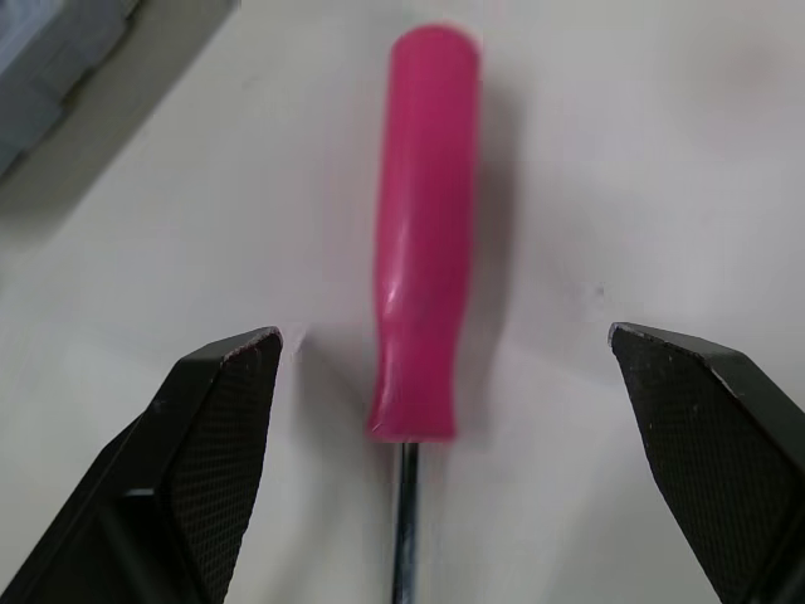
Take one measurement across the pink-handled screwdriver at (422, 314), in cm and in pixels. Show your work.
Physical span ≈ 1.7 cm
Edges: (377, 312), (462, 316)
Span in the image = √((462 − 377)² + (316 − 312)²) = 85 px
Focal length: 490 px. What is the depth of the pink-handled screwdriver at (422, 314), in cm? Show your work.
Depth = focal length × physical span ÷ span in the image = 490 × 1.7 ÷ 85 = 9.8 cm
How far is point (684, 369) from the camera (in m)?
0.075
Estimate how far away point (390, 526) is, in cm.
9.8
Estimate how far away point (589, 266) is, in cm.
11.0
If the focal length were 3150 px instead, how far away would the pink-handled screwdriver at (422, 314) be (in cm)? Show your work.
Depth = focal length × physical span ÷ span in the image = 3150 × 1.7 ÷ 85 = 63.0 cm
